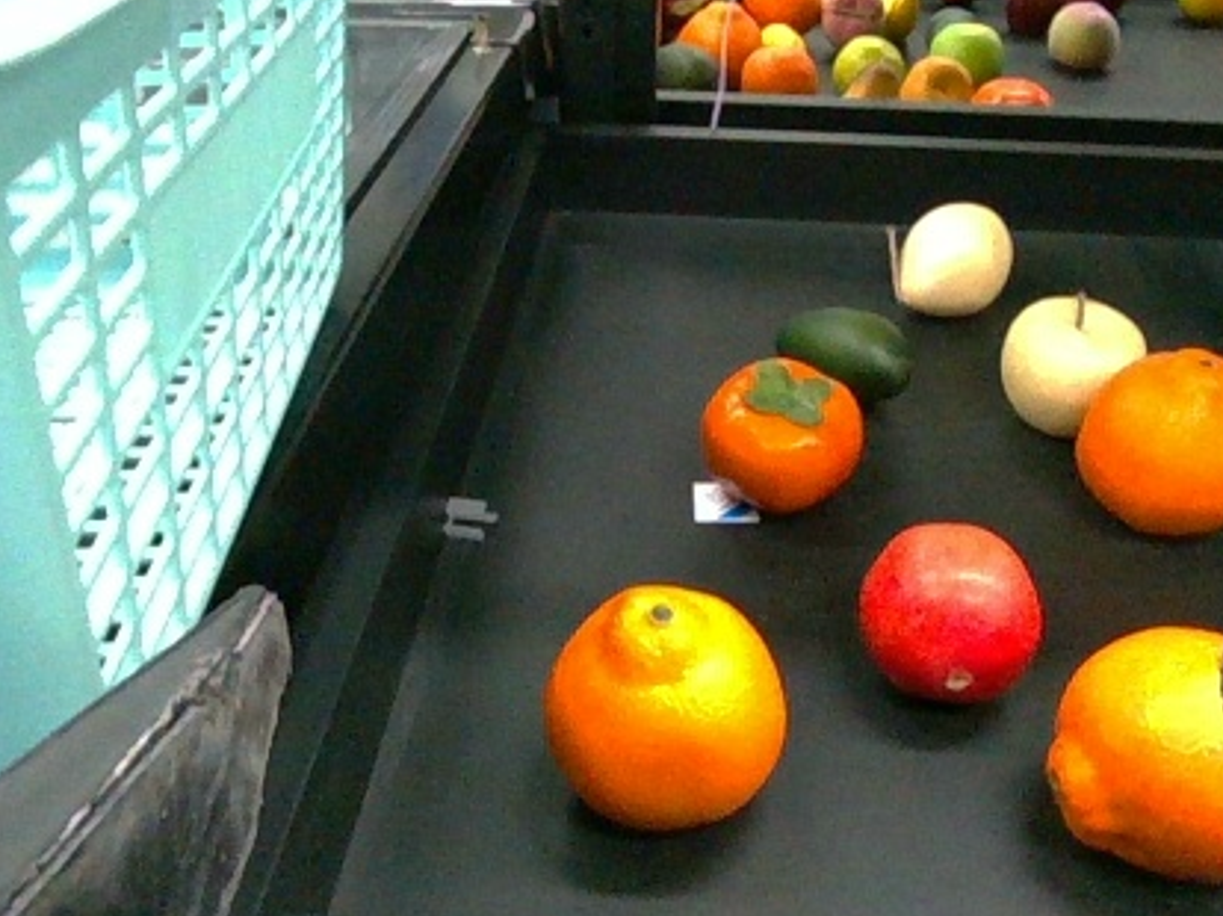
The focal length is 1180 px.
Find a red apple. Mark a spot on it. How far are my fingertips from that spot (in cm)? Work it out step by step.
Where the fingertips would meet: pixel (751, 639), depth ≈ 10.2 cm
Red apple: pixel (949, 598), depth ≈ 51.9 cm
Forward = object depth − fingertip depth = 51.9 − 10.2 = 41.7 cm
Right of the fingertips ≈ 12.4 cm
Down from the fingertips ≈ 7.0 cm
Total distance = √(forward² + right² + down²) = √(41.7² + 12.4² + 7.0²) = 44.1 cm
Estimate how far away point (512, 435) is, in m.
0.730
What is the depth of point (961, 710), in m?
0.533
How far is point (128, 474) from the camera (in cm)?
28.0
